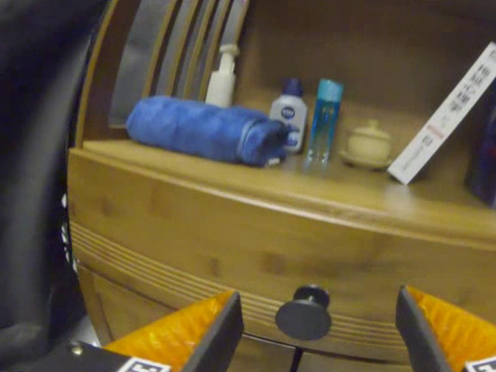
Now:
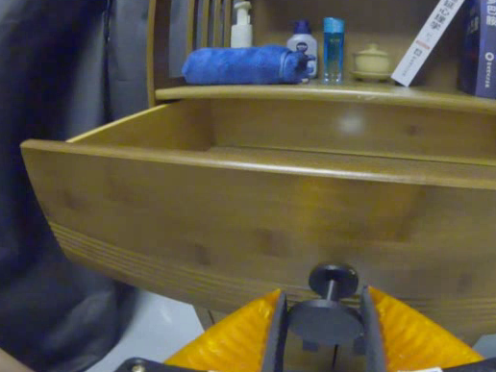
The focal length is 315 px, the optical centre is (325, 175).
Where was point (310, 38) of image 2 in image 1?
[299, 103]
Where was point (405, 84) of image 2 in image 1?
[403, 181]
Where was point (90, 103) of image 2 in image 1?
[55, 127]
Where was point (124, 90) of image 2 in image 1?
hidden
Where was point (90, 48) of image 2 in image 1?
[70, 67]
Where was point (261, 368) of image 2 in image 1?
on the gripper
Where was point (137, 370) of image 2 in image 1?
on the gripper
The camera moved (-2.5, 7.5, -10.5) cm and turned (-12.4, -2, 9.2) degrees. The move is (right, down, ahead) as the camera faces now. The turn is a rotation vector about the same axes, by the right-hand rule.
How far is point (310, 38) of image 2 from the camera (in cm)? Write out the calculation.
Same point in image 1: (299, 103)
Lens distortion: too large to triangulate
Depth by eye: about 55.4 cm
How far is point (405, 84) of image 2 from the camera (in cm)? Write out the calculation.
Same point in image 1: (403, 181)
Lens distortion: too large to triangulate
Depth by eye: about 48.1 cm
